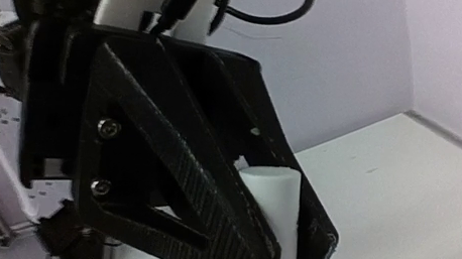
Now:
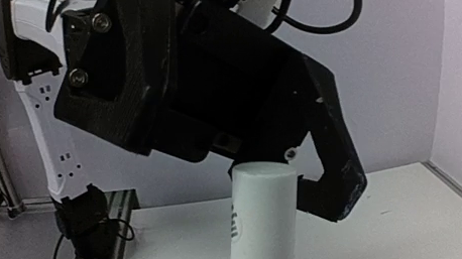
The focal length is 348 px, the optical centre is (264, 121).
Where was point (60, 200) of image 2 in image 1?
[37, 220]
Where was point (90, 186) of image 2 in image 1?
[65, 202]
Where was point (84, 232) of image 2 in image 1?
[67, 248]
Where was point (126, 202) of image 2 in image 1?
hidden
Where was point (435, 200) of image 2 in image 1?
[423, 149]
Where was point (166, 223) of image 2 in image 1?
hidden
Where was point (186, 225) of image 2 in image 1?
hidden
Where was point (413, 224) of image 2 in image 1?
[403, 178]
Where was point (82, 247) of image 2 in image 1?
out of view
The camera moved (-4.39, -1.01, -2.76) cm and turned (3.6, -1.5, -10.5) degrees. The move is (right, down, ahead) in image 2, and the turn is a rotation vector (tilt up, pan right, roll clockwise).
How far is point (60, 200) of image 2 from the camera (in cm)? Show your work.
Match in image 1: (37, 220)
Lens distortion: too large to triangulate
Depth ≈ 45.9 cm
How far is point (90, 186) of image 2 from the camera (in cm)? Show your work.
Match in image 1: (65, 202)
Lens distortion: too large to triangulate
Depth ≈ 49.6 cm
